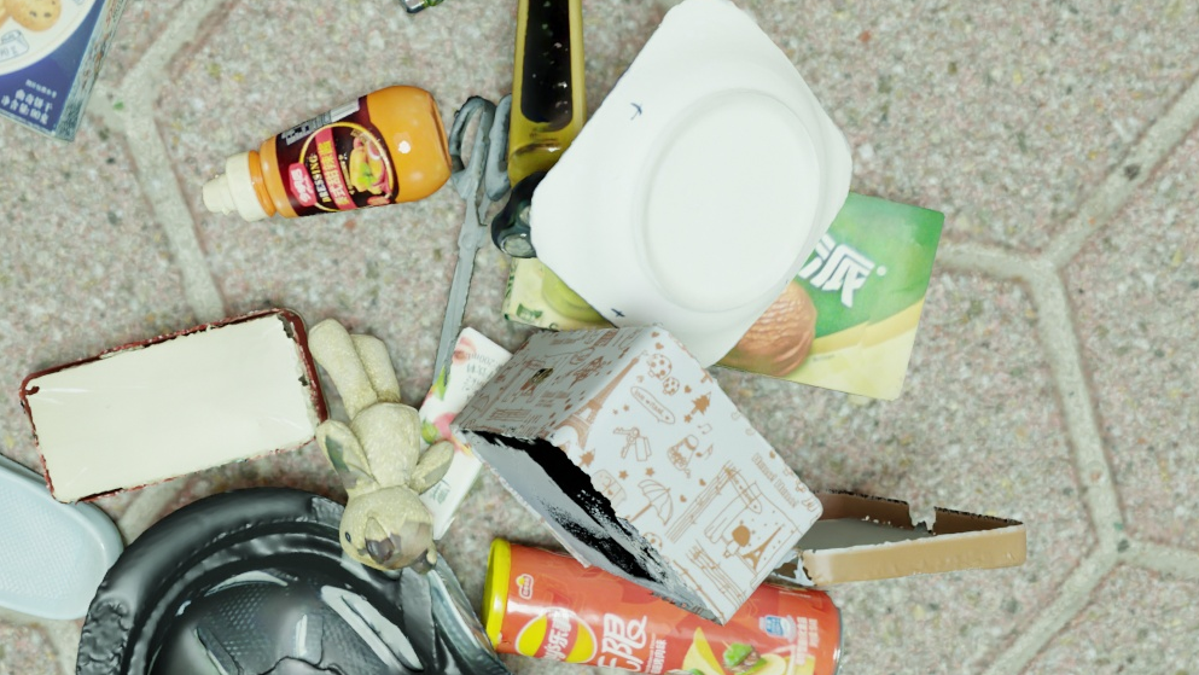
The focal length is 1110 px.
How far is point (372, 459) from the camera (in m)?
0.59
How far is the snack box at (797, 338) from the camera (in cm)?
66.1
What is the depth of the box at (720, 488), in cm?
59.6
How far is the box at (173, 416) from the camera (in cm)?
66.4
